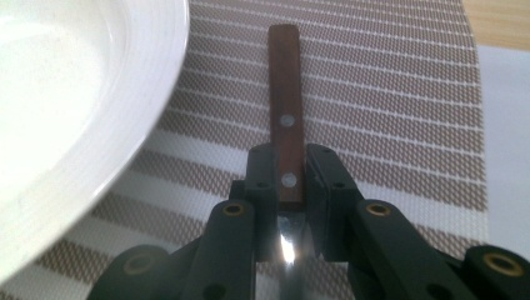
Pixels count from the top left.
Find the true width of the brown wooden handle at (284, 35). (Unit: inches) 0.4 in
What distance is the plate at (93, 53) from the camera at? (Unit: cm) 13.8 cm
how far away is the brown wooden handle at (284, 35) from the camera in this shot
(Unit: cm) 12.1 cm
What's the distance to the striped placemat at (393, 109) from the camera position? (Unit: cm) 12.5 cm
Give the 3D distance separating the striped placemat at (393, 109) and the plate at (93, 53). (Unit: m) 0.151 m
